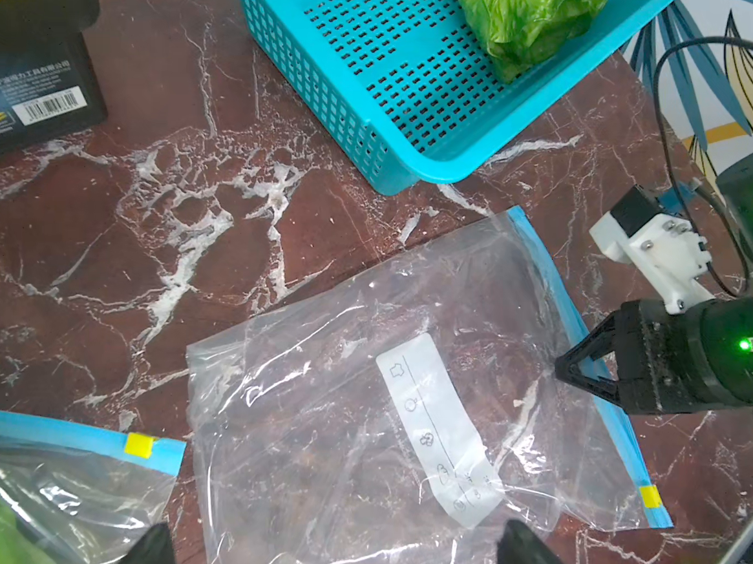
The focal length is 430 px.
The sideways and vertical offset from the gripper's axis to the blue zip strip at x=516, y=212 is 17 cm right and 3 cm down.
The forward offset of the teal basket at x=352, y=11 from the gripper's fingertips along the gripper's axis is 43 cm.
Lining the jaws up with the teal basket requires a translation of 2 cm right and 13 cm up.
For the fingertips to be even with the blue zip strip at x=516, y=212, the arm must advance 33 cm.
